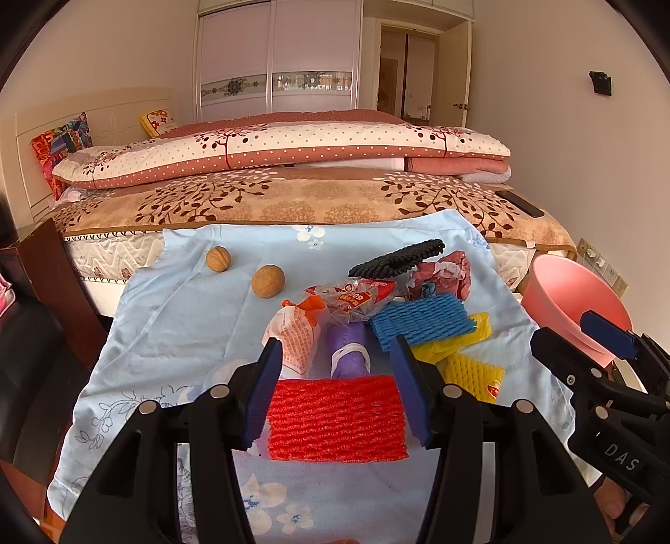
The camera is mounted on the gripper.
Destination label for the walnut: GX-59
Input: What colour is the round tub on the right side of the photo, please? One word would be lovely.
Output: Pink
Input: Determine whether the spot at pixel column 295, row 339 is positioned at a distance of less than 10 cm from the camera. Yes or no?
Output: No.
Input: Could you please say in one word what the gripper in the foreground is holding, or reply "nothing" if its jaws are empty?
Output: Nothing
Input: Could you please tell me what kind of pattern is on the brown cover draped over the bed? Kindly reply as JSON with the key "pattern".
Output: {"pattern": "leafy branches"}
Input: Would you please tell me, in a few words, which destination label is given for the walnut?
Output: Label GX-59
